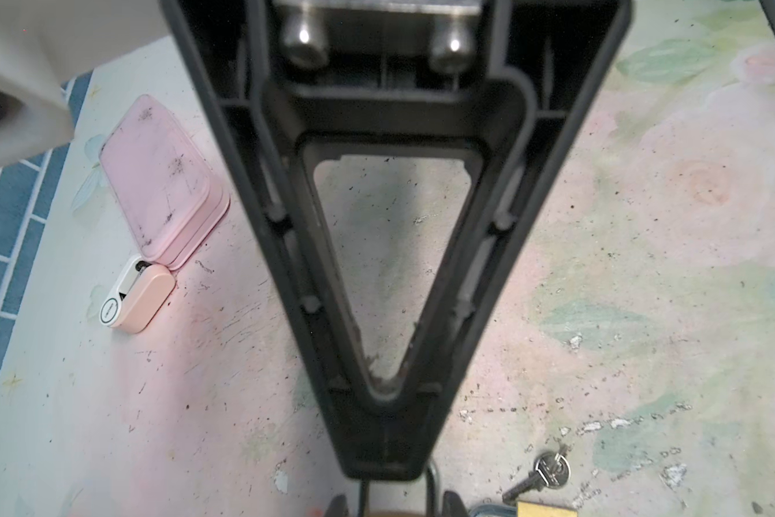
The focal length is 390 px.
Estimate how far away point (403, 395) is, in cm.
6.9
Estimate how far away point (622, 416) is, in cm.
18.7
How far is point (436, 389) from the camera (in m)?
0.069
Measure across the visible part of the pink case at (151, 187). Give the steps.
Actual span ≈ 9.4 cm
Opposite edges: (122, 210), (199, 151)
Apparent span = √((199 − 122)² + (210 − 151)²) = 97 px
